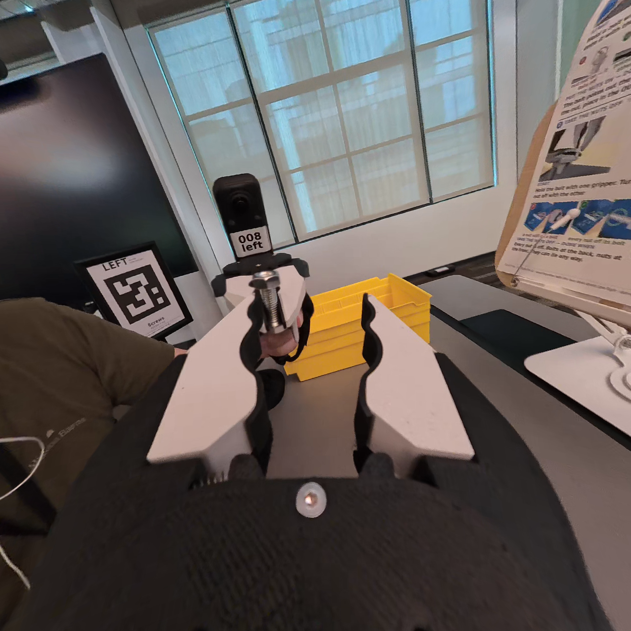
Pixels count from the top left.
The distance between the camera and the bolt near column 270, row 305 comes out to 17 cm.
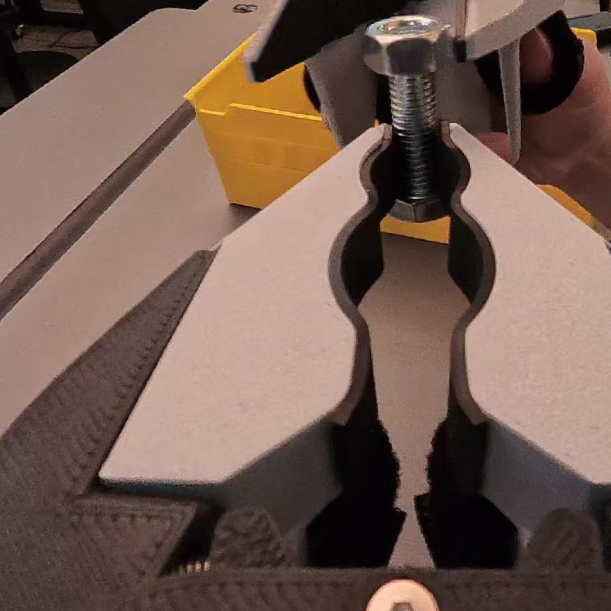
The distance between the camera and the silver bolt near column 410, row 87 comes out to 12 cm.
